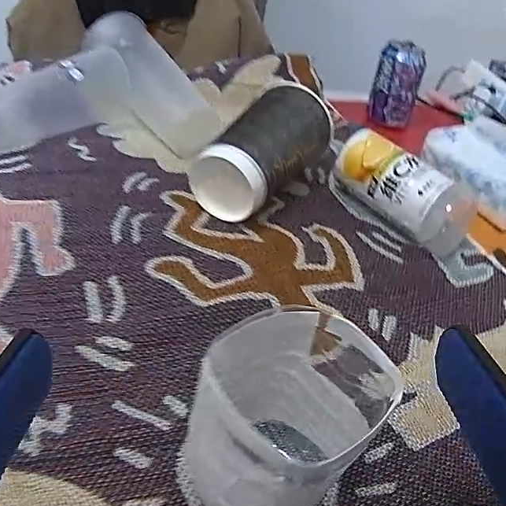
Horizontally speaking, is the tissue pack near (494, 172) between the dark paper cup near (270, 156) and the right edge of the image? yes
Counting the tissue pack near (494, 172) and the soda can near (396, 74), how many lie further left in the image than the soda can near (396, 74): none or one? none
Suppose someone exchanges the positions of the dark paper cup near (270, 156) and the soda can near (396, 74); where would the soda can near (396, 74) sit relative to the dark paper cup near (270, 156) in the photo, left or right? left
